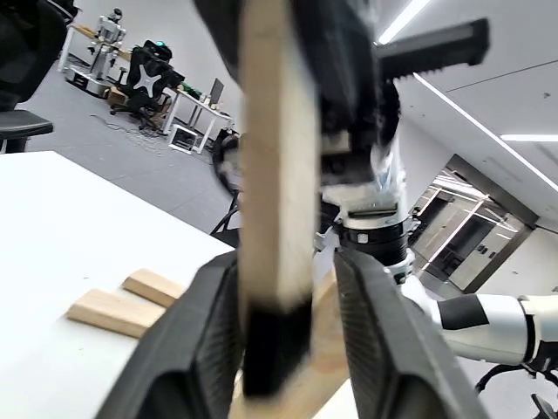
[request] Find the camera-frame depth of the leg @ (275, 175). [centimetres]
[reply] 7.3 centimetres.
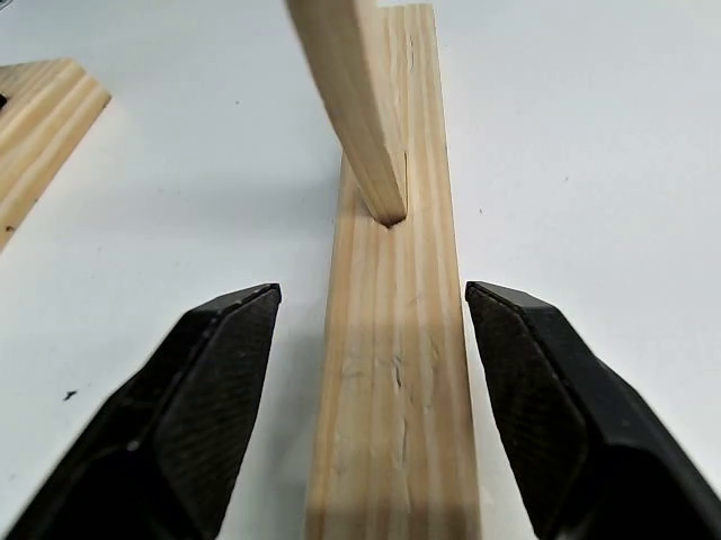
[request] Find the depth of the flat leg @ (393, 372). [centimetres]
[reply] 8.8 centimetres.
